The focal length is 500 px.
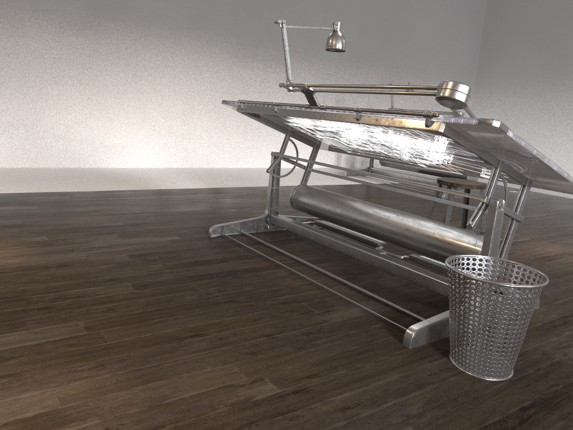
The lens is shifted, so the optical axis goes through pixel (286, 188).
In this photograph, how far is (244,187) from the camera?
5480 millimetres

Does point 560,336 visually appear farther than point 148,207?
No

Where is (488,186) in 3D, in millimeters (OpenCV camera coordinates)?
(895, -13, 2200)

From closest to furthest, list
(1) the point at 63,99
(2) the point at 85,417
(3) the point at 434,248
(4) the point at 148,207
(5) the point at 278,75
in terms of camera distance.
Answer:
1. (2) the point at 85,417
2. (3) the point at 434,248
3. (4) the point at 148,207
4. (1) the point at 63,99
5. (5) the point at 278,75

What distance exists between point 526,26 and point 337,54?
13.0 ft

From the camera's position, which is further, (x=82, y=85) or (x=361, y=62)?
(x=361, y=62)

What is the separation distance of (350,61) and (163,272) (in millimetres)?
6284

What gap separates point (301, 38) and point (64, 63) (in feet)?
11.2

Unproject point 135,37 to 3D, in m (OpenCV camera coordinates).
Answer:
(-1.84, -1.85, 6.05)

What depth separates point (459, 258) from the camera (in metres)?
2.44

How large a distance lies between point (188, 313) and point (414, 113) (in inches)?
49.5

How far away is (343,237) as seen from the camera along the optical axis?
3.62 m

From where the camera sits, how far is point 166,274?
8.38 ft

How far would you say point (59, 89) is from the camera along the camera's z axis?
566cm

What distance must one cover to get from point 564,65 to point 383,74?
321cm

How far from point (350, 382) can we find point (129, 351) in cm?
77

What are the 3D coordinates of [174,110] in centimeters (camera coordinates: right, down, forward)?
(-147, -103, 649)

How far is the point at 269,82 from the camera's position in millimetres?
7263

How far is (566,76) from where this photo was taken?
8.64 m

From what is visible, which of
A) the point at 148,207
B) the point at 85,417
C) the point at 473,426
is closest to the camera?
the point at 85,417

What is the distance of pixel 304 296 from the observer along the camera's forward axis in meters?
2.40

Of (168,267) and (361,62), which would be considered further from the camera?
(361,62)

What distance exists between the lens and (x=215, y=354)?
1.77 metres
